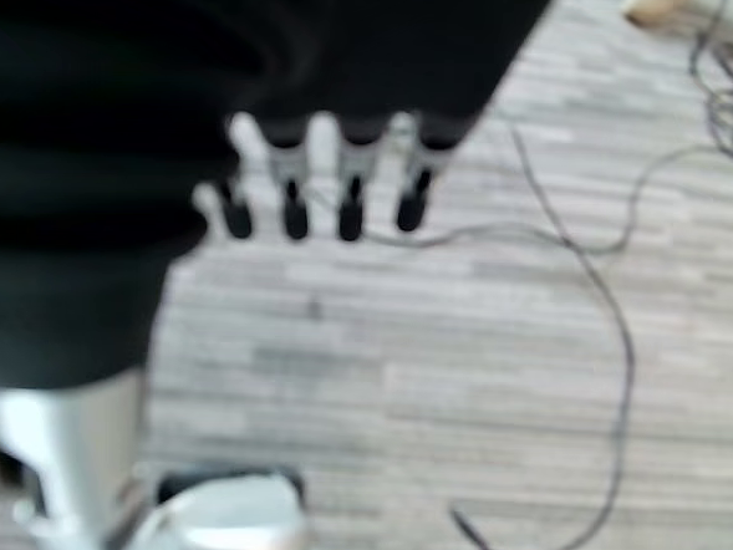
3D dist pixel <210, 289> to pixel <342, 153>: 43.0 cm
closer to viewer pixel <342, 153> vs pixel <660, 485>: pixel <342, 153>
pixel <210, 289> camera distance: 46.8 cm
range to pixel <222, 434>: 39.9 cm
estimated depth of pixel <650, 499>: 41.7 cm
